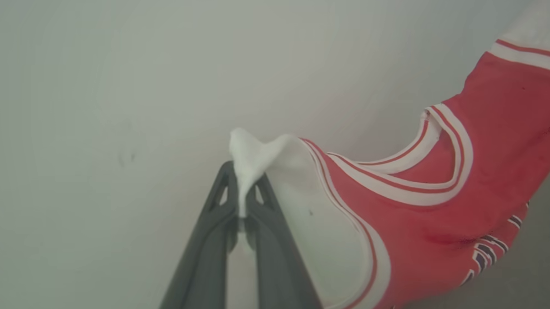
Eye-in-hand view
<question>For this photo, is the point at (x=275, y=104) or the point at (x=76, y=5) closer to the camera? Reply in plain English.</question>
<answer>Of the point at (x=275, y=104) and the point at (x=76, y=5), nearest the camera position is the point at (x=76, y=5).</answer>
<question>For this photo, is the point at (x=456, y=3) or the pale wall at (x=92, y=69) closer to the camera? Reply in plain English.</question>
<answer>Of the point at (x=456, y=3) and the pale wall at (x=92, y=69), nearest the camera position is the pale wall at (x=92, y=69).</answer>
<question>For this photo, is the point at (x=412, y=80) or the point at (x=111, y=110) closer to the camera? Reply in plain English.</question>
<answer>Of the point at (x=412, y=80) and the point at (x=111, y=110), nearest the camera position is the point at (x=111, y=110).</answer>
